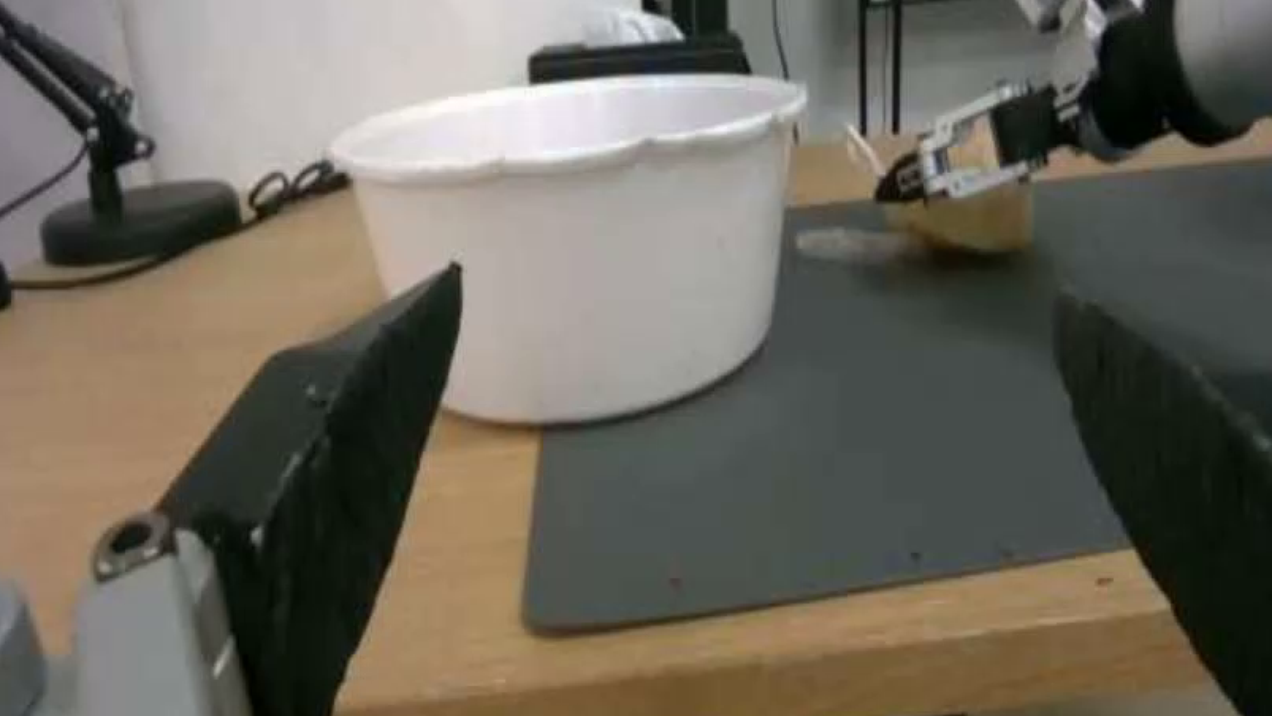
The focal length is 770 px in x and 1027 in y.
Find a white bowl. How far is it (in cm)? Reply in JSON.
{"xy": [609, 211], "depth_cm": 29.6}
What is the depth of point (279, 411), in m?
0.09
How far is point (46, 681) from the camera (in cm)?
7.5
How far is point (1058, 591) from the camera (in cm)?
23.6
